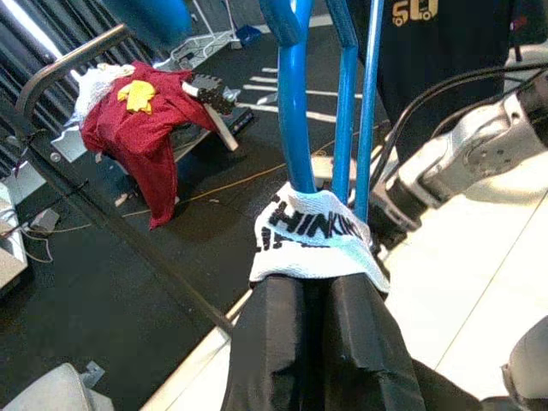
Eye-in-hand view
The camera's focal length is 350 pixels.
Which object lies further away from the lens, pixel [355, 264] or pixel [381, 209]? Tell me briefly.
Answer: My answer is pixel [381, 209].
How far is it from pixel [355, 264] over to pixel [51, 76]? Tell me briefly.
Answer: Close to 0.567 meters.
Figure out whether pixel [397, 21] or pixel [51, 76] is nearer the camera. Tell me briefly.
Answer: Pretty sure it's pixel [51, 76].
